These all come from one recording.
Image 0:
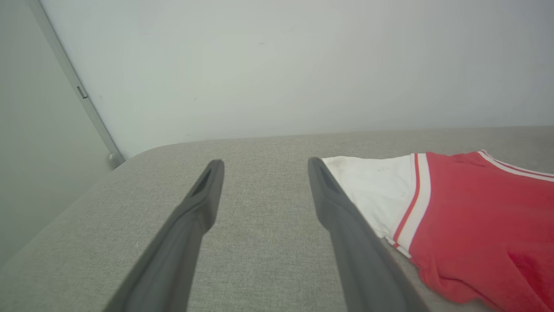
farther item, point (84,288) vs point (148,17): Point (148,17).
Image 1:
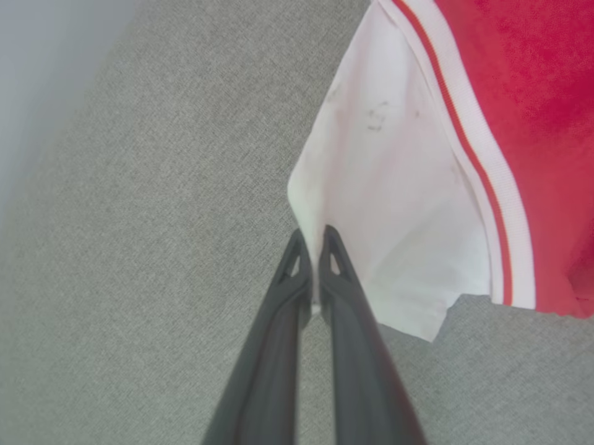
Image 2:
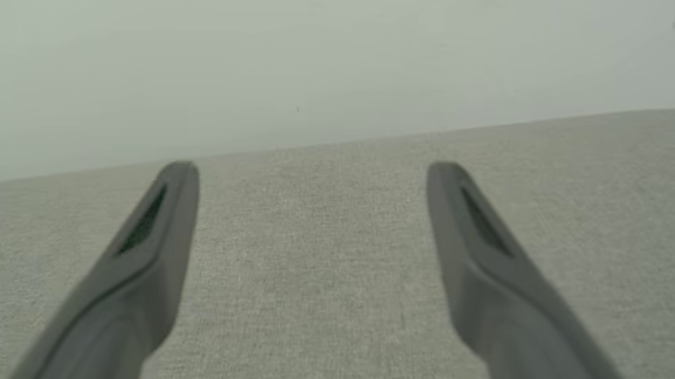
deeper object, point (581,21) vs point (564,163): Point (581,21).
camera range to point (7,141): 28 inches.
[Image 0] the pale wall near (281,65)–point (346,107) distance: 8 inches.
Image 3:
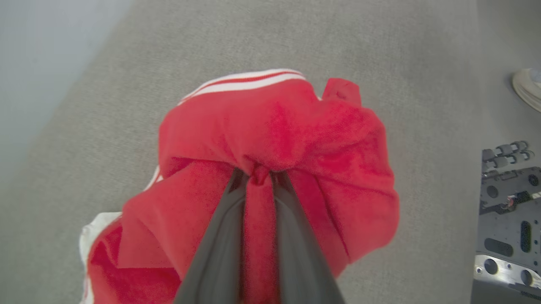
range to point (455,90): 9 inches.
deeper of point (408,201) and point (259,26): Point (259,26).
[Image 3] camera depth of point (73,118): 9 inches.
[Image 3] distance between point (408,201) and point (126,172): 11 inches.
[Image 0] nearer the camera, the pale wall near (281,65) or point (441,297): Point (441,297).
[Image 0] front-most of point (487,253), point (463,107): Point (487,253).
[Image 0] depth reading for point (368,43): 19 inches.
